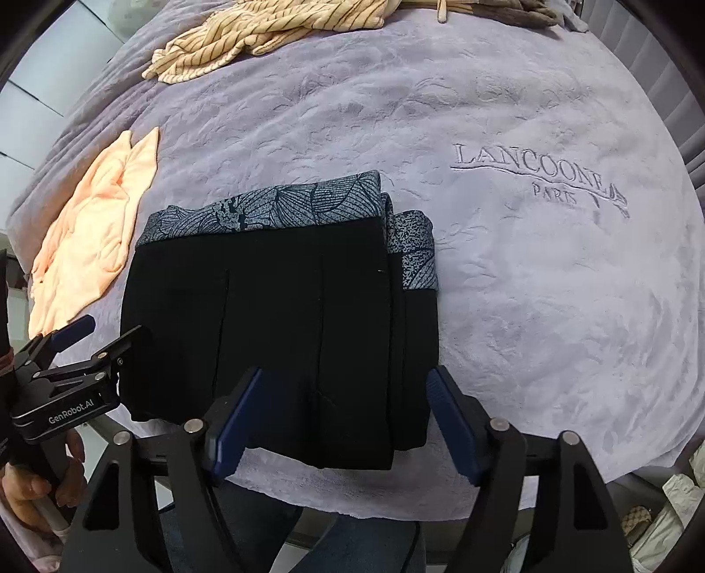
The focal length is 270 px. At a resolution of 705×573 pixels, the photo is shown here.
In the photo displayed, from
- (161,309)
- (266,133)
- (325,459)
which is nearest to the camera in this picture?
(325,459)

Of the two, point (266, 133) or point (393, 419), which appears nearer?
point (393, 419)

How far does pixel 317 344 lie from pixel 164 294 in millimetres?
144

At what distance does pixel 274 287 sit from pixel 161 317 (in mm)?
114

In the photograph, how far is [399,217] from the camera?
0.185 m

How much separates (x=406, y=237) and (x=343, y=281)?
5.4 centimetres

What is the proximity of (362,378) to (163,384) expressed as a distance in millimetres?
172

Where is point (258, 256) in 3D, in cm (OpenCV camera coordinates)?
(-6.2, -3.0, 18.3)

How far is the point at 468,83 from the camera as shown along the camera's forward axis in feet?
0.699

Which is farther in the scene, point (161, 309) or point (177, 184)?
point (177, 184)

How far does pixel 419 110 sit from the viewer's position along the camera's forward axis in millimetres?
226

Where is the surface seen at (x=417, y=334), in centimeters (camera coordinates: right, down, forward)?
(4.6, 2.3, 16.8)

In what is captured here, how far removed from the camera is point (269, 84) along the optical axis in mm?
274

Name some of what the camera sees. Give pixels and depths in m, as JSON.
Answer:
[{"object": "folded pants", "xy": [282, 318], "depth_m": 0.172}]

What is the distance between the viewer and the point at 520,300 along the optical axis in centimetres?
18.3

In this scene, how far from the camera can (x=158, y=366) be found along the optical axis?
189mm

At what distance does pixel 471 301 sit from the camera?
0.628ft

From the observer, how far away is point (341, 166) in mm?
242
